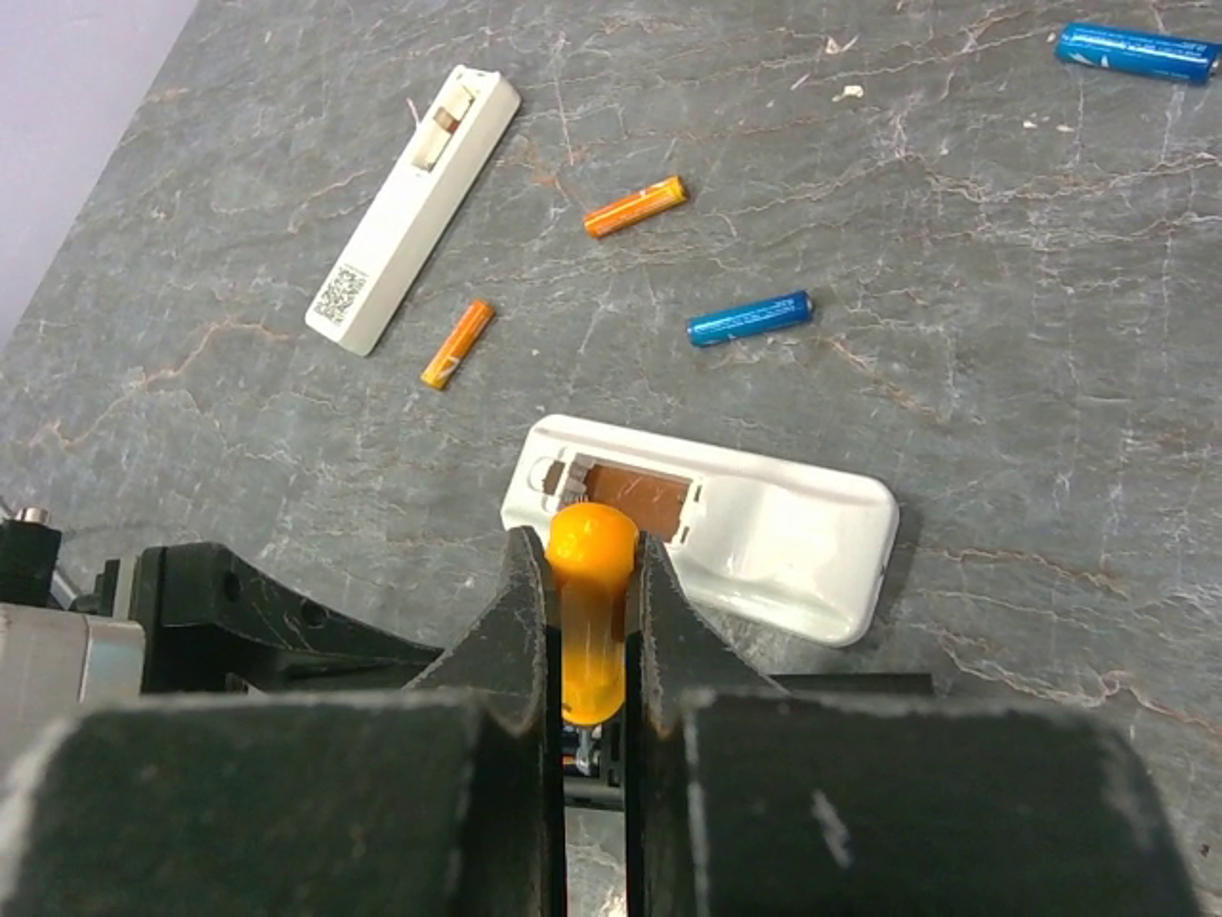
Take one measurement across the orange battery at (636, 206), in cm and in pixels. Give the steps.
Physical size ≈ 4.3 cm
Opposite edges: (586, 228), (682, 187)
Size in the image = √((682 − 586)² + (228 − 187)²) = 104 px
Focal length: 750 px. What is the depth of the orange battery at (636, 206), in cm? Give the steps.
Distance from the camera = focal length × physical size / size in the image = 750 × 4.3 / 104 = 31.0 cm
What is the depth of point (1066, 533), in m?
0.20
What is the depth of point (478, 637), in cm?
10.0
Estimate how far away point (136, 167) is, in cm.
57.0
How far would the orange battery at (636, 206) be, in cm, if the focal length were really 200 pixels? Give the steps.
Distance from the camera = focal length × physical size / size in the image = 200 × 4.3 / 104 = 8.3 cm
